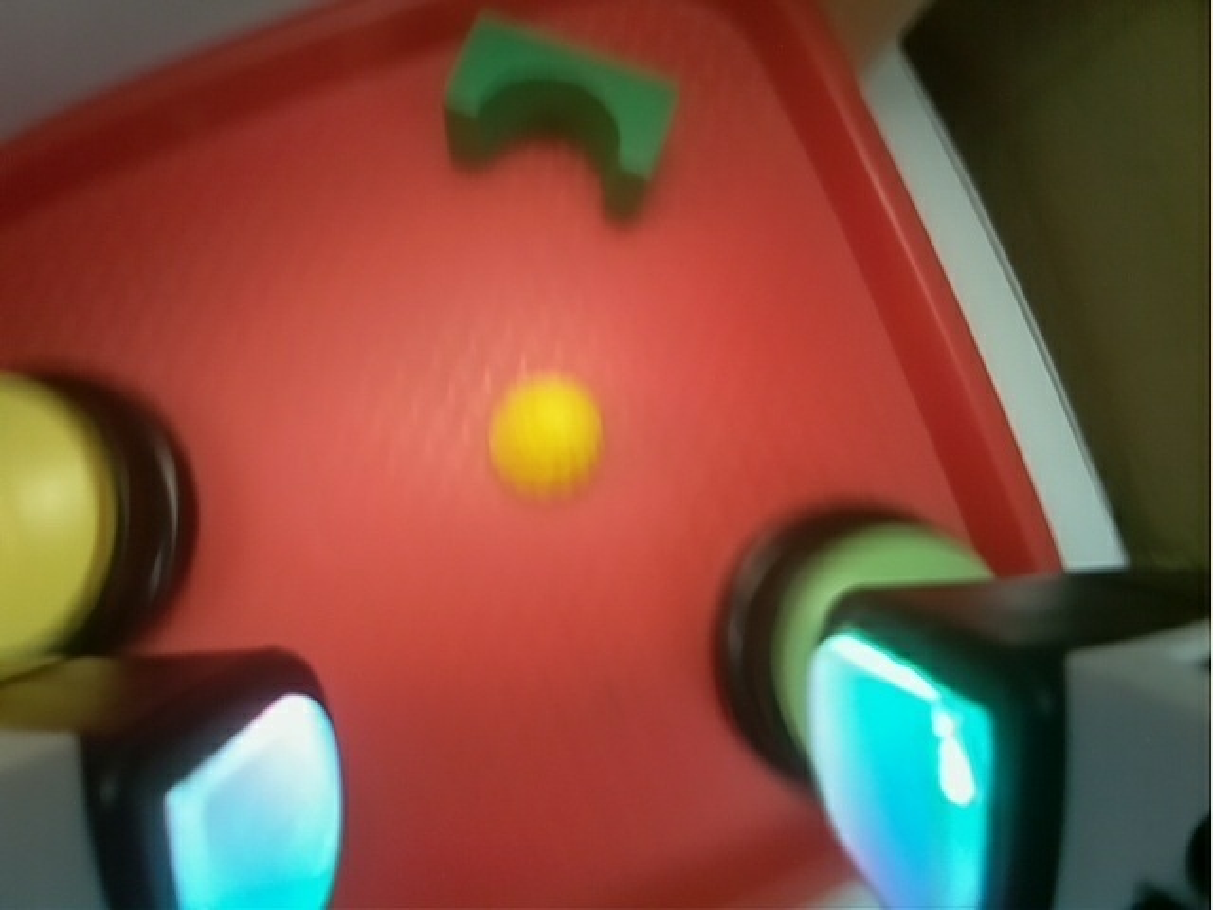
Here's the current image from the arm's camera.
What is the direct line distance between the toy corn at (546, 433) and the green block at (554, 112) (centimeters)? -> about 9.8 cm
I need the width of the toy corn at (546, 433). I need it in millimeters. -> about 31 mm
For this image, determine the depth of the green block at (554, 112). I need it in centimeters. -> about 18.2 cm
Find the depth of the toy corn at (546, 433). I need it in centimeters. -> about 16.1 cm
